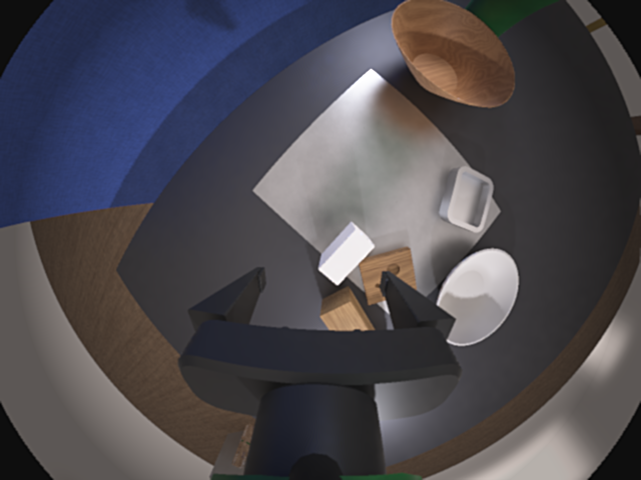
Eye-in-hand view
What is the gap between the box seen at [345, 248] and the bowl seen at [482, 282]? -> 11.9 cm
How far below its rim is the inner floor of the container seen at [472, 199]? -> 1.8 cm
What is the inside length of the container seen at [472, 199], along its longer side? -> 6.8 cm
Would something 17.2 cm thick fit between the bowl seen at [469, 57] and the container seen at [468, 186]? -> No
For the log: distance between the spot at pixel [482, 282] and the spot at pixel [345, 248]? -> 25.9 cm
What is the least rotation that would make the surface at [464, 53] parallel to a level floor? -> 58°
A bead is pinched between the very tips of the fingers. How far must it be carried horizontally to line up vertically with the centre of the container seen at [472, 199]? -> 21.4 cm
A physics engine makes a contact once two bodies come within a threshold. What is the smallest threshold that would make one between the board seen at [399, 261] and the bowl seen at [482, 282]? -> 3.3 cm
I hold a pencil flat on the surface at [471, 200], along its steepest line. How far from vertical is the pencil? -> 90°
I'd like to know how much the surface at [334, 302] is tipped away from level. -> 90°
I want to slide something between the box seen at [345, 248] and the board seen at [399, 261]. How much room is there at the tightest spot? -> 1.4 cm
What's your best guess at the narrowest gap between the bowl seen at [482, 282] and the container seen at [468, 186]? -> 2.7 cm
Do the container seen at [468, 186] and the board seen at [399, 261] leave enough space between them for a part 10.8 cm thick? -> No
